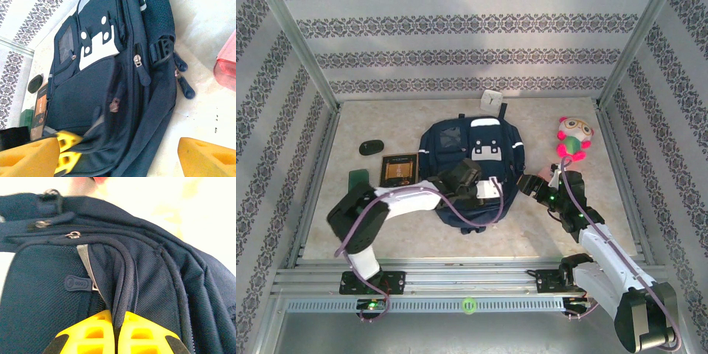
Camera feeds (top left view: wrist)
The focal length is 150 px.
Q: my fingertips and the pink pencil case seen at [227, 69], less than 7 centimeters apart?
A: No
